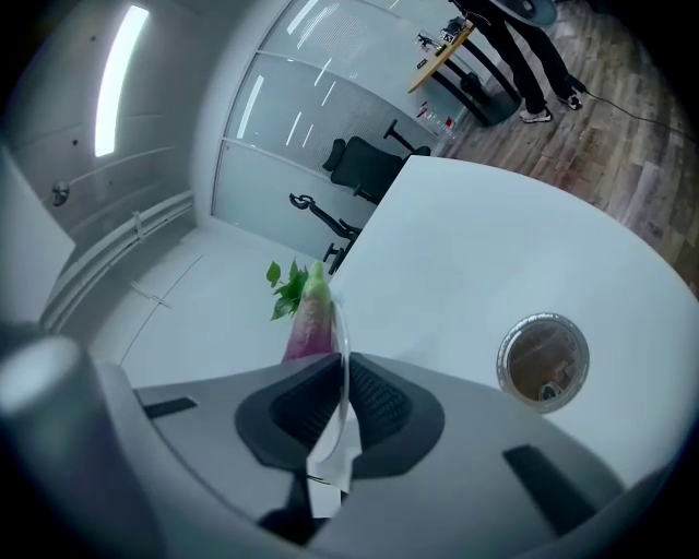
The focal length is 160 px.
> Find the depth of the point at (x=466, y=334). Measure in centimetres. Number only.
13.2
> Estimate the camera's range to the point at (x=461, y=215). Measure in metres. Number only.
0.183
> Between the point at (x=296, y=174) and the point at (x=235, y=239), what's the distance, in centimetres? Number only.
140.0
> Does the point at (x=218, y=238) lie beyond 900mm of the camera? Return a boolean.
true
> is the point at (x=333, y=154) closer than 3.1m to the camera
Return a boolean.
true
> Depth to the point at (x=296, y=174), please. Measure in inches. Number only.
69.6
